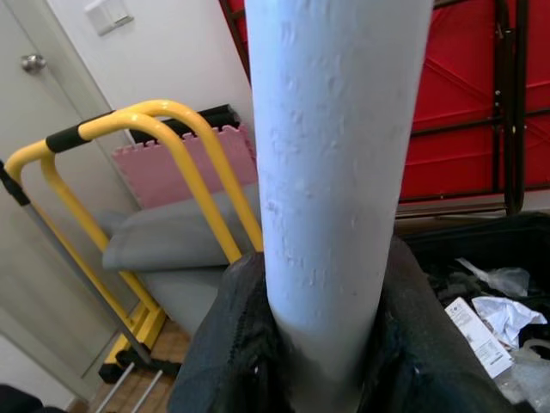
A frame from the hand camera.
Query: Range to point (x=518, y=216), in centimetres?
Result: approx. 70cm
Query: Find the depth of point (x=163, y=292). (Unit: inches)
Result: approx. 40in
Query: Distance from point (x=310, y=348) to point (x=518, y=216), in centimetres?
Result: approx. 79cm
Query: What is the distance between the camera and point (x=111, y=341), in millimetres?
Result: approx. 1198mm
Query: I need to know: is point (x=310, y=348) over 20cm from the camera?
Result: no
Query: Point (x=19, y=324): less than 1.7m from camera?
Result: yes
